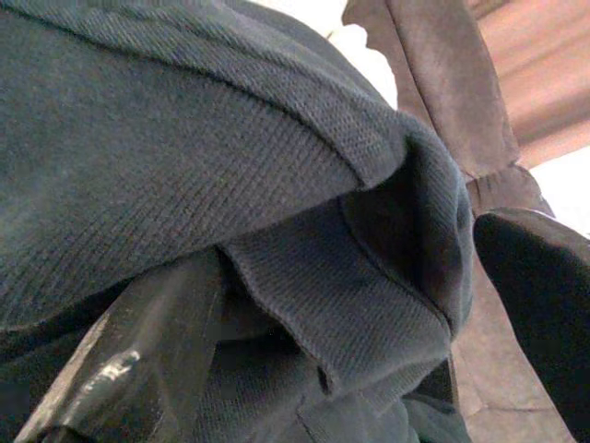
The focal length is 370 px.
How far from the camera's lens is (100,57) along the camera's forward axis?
75mm

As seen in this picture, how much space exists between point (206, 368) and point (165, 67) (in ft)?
0.199

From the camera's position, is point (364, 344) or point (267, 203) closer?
point (267, 203)

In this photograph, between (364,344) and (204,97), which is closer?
(204,97)

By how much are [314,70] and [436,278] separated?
63mm

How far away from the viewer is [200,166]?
6.9 centimetres

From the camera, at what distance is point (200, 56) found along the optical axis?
7.0 centimetres

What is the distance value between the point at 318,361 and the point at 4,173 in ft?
0.260

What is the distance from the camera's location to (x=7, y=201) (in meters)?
0.074

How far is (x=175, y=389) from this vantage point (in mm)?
63

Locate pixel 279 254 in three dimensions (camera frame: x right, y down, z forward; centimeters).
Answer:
(-0.4, 0.8, 8.4)

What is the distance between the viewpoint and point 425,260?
10.0 cm

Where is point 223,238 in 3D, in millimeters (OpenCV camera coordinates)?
(-14, 4, 70)

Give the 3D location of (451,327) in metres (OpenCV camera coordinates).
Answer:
(0.042, 0.030, 0.101)

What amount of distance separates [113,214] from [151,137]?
16mm

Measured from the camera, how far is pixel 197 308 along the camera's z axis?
7.1 centimetres

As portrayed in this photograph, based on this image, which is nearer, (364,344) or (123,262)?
(123,262)

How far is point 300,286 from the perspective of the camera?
3.46 inches

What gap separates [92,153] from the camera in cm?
7.3

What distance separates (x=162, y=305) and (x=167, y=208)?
0.017 m

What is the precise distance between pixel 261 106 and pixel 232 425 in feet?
0.237
